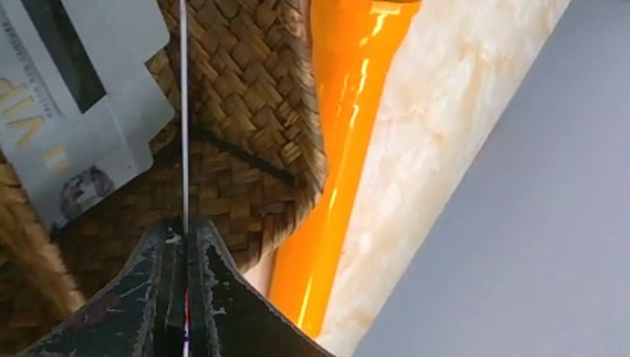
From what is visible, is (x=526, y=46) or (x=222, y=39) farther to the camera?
(x=526, y=46)

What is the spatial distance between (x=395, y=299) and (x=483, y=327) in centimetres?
6.9

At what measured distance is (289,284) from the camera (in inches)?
13.87

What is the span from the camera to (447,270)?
53.3cm

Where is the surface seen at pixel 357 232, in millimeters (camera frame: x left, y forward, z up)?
(-23, 420, -32)

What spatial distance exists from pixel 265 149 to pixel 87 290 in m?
0.081

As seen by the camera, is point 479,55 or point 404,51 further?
point 479,55

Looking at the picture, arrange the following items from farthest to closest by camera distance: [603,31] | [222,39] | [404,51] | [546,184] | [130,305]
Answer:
1. [603,31]
2. [546,184]
3. [404,51]
4. [222,39]
5. [130,305]

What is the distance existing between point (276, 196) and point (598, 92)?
0.388m

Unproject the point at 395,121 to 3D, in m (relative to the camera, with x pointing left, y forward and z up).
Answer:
(-0.046, 0.407, 0.034)

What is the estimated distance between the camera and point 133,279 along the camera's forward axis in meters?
0.100

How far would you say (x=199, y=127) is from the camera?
270 millimetres

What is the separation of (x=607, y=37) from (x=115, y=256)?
0.466 m

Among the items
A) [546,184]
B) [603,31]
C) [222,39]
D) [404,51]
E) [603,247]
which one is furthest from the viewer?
[603,31]

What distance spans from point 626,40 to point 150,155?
0.431 meters

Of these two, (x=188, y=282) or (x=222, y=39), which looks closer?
(x=188, y=282)

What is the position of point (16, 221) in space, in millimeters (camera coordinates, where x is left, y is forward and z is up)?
(74, 156, -11)

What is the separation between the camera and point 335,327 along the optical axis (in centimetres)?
44.4

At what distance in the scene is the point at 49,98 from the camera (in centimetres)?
21.6

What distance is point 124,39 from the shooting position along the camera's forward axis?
0.230 meters

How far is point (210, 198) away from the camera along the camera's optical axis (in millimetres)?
246

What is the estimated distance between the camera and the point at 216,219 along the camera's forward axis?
237 millimetres

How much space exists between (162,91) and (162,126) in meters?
0.015
